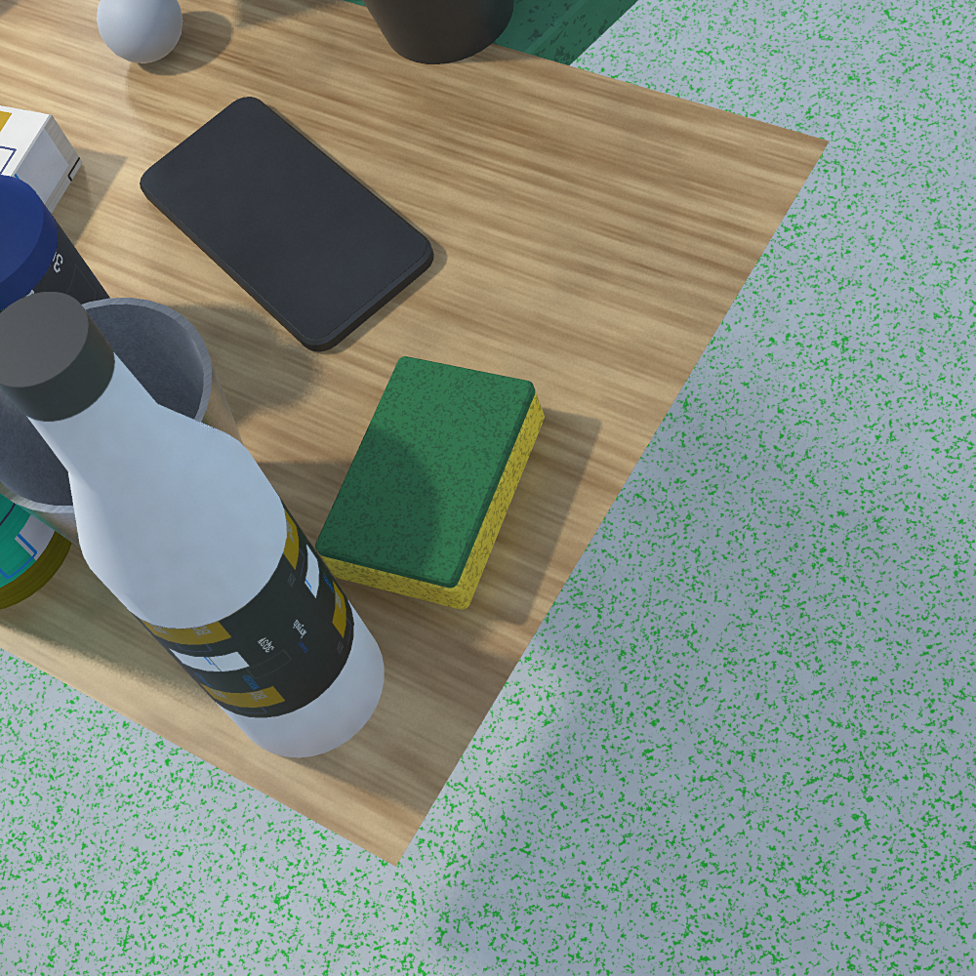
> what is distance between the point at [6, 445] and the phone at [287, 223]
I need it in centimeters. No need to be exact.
Approximately 18 centimetres.
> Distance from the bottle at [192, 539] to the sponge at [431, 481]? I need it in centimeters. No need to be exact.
Approximately 16 centimetres.
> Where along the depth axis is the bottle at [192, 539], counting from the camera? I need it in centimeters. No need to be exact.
Approximately 49 centimetres.
